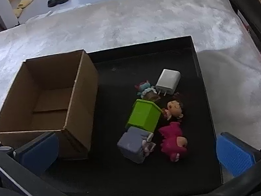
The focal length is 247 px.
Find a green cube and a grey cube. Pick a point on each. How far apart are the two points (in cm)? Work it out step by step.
Green cube: pixel (144, 116), depth: about 38.0 cm
Grey cube: pixel (132, 143), depth: about 35.2 cm
Offset across the image: about 4.0 cm
Depth offset = 38.0 - 35.2 = 2.8 cm
Straight-line distance = sqrt(offset across the image^2 + depth offset^2) = sqrt(4.0^2 + 2.8^2) = 4.9 cm
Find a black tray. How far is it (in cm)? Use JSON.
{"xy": [206, 121], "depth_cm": 39.2}
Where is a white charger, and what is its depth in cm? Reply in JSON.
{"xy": [168, 81], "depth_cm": 45.4}
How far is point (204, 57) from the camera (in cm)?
50.8
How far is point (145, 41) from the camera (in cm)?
62.2
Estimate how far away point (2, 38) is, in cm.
88.8
